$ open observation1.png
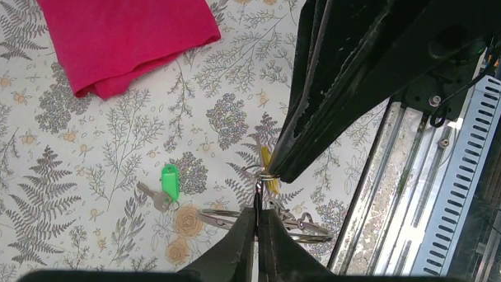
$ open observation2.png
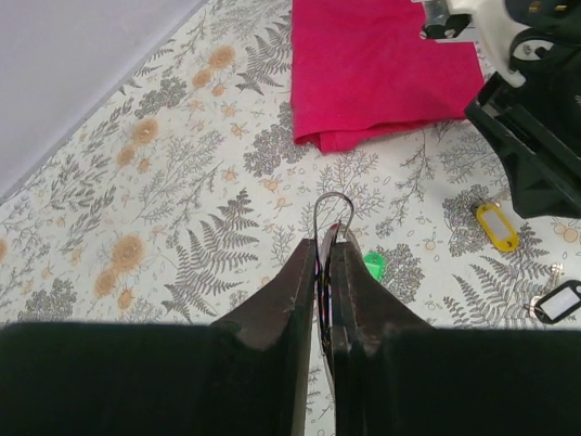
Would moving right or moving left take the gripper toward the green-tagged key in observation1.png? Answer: Left
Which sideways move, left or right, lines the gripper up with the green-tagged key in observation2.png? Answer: Right
